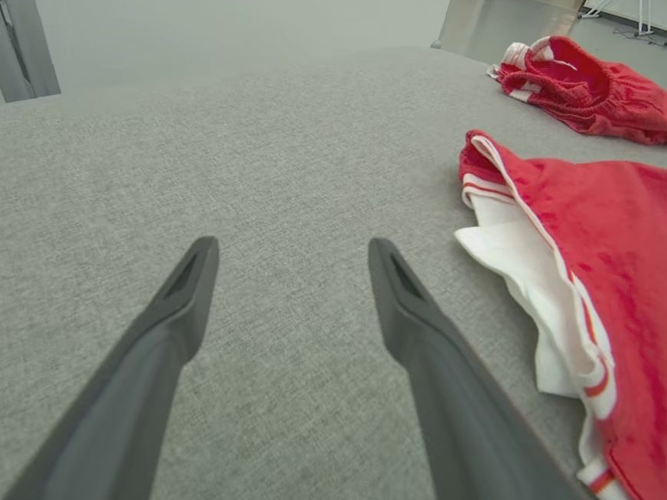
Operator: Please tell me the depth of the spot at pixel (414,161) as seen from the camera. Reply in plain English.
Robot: Relative to the camera, the spot at pixel (414,161) sits at a depth of 26 centimetres.
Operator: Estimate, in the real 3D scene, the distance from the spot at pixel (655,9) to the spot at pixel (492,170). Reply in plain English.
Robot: Between the spot at pixel (655,9) and the spot at pixel (492,170), the distance is 380 centimetres.
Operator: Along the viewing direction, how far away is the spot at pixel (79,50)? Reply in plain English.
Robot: From where the picture was taken, the spot at pixel (79,50) is about 49 centimetres away.
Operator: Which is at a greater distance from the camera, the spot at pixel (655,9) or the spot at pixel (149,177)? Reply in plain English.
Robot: Of the spot at pixel (655,9) and the spot at pixel (149,177), the one sitting further away is the spot at pixel (655,9).
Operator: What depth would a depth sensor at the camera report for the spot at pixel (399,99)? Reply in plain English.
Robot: The spot at pixel (399,99) lies at roughly 34 centimetres from the camera.
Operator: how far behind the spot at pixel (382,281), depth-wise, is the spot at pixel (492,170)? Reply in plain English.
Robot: The spot at pixel (492,170) is farther from the camera than the spot at pixel (382,281) by 15 centimetres.
